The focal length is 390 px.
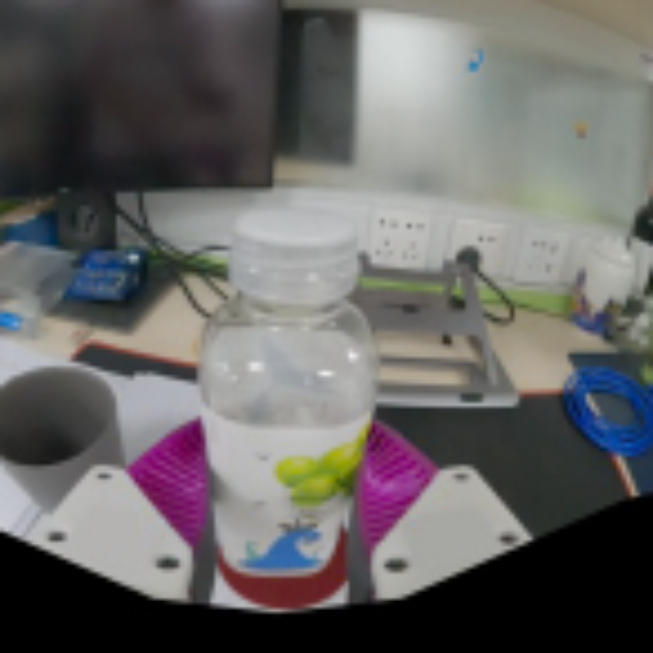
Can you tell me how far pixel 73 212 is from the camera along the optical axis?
483mm

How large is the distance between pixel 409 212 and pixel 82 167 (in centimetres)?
43.6

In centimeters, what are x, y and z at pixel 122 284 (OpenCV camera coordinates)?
(-25.2, -4.6, 43.8)

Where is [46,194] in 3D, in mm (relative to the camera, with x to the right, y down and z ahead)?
(-364, -159, 393)

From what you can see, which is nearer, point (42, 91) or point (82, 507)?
point (82, 507)

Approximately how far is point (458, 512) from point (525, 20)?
1.970ft

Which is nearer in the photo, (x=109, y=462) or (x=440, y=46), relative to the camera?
(x=109, y=462)

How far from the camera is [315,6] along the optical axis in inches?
15.00

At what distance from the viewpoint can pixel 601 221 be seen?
1.664ft

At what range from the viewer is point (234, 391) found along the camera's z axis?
94 millimetres

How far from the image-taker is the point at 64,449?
0.718 feet

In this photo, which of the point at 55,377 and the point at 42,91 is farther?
the point at 42,91

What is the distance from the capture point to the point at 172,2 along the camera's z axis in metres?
0.308

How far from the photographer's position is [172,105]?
380 mm

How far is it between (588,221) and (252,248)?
629 mm

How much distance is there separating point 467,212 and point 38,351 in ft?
1.901

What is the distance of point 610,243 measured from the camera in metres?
0.435

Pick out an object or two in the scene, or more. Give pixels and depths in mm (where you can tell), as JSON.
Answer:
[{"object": "blue box", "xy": [105, 279], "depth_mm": 443}, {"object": "white cap", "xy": [301, 234]}, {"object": "power strip", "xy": [413, 234], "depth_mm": 520}, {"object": "clear plastic bottle", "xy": [288, 409]}, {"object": "grey cup", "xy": [51, 431], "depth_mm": 208}, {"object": "large dark monitor", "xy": [105, 82], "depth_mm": 341}]
